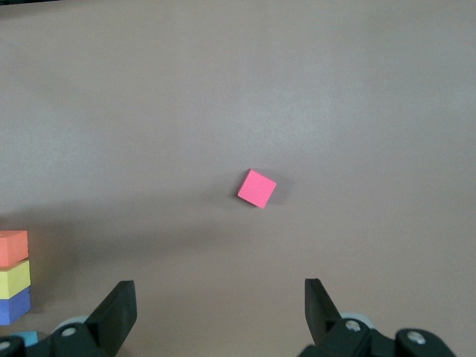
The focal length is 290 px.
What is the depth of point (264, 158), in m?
0.64
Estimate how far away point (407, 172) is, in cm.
64.2
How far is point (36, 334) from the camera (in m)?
0.67
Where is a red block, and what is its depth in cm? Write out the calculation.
Location: (13, 250)
Edge pixels: (14, 230), (14, 264)
Apparent size = 264 - 230 = 34 px
Real size ≈ 7.1 cm
Depth = focal length * real size / apparent size = 290 * 7.1 / 34 = 60.6 cm
